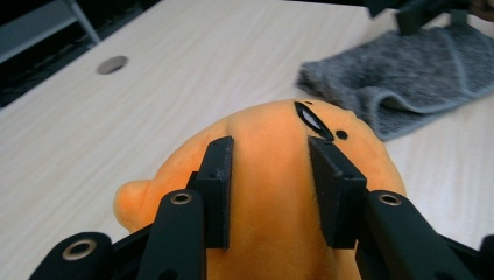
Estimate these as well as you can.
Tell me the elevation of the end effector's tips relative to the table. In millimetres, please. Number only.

101

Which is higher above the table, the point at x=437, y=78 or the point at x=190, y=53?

point at x=437, y=78

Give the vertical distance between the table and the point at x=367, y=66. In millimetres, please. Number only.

38

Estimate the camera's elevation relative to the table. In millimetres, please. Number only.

194

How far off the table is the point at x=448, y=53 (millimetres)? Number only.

40

